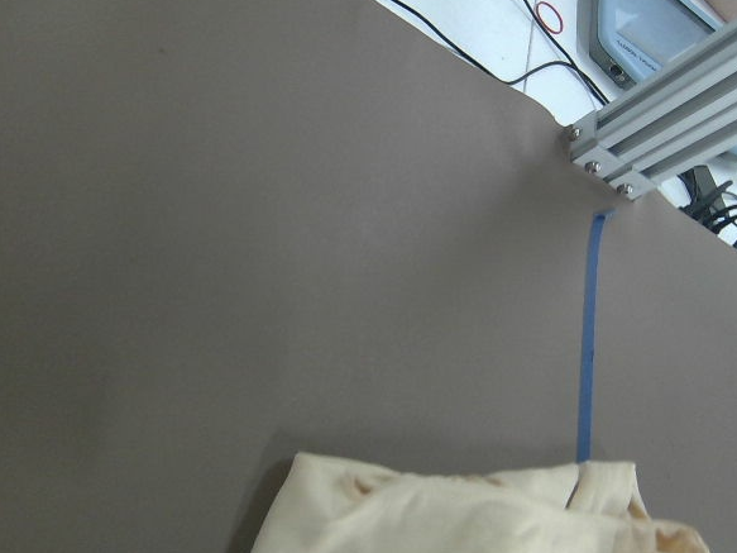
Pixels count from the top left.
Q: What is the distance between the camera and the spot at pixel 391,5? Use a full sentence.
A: The spot at pixel 391,5 appears at a camera distance of 537 millimetres.
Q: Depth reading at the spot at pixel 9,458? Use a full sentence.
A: The estimated depth of the spot at pixel 9,458 from the camera is 191 millimetres.
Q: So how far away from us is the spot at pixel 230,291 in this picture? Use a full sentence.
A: The camera depth at the spot at pixel 230,291 is 249 millimetres.
